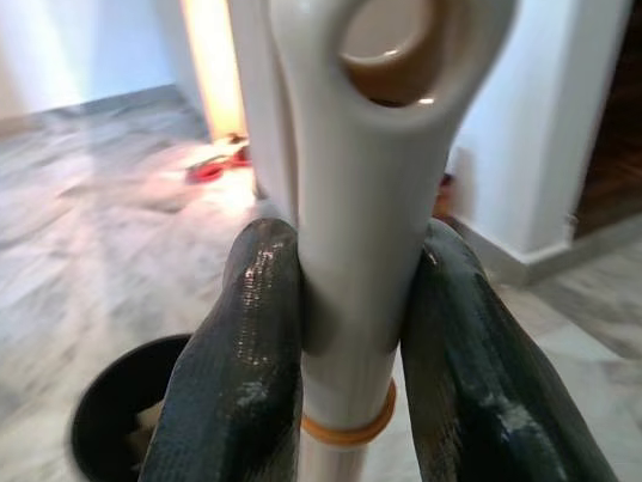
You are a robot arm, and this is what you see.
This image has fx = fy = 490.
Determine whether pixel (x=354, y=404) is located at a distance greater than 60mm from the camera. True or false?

True.

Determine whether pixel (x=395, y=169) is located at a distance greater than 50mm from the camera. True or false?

True.

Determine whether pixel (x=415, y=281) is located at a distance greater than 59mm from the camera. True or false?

True.

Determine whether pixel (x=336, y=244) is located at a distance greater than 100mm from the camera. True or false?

False.

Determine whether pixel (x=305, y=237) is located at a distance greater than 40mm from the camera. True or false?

True.

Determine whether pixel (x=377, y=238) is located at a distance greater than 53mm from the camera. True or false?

True.

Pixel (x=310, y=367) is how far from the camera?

Approx. 91mm.

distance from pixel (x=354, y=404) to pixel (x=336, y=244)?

Approx. 48mm.

